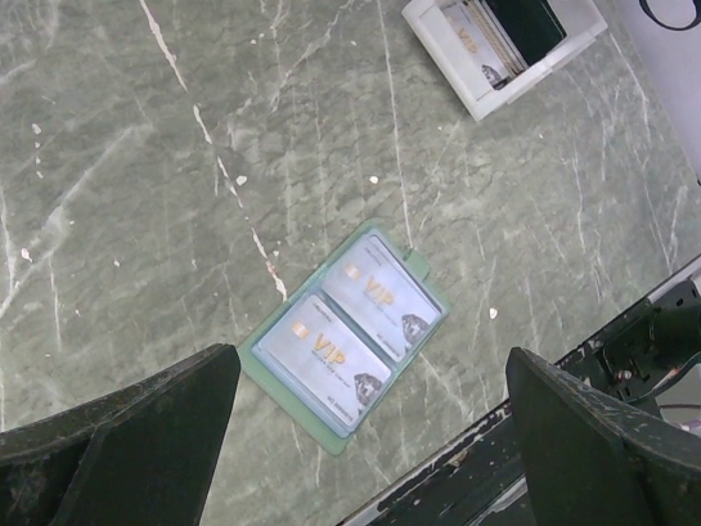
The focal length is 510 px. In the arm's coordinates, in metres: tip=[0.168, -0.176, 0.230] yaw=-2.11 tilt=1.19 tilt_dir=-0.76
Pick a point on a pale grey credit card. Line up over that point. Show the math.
Pale grey credit card: pixel (368, 283)
Spot straight below the gripper: (235, 398)
Error right in the image ~ 0.090 m
Error up in the image ~ 0.090 m
Image right, in the arm's axes = (cos(yaw), sin(yaw)) = (cos(-2.11), sin(-2.11)) = (-0.513, -0.858)
Image up, in the arm's axes = (-sin(yaw), cos(yaw)) = (0.858, -0.513)
Move = error right * image right + error up * image up = 0.090 * (-0.513, -0.858) + 0.090 * (0.858, -0.513) = (0.031, -0.123) m
Goal = tip + move = (0.168, -0.176) + (0.031, -0.123) = (0.199, -0.299) m
Distance to move = sqrt(0.031**2 + (-0.123)**2) = 0.127 m
Lined up to begin with (within 0.02 m)? 0.127 >= 0.02, so no
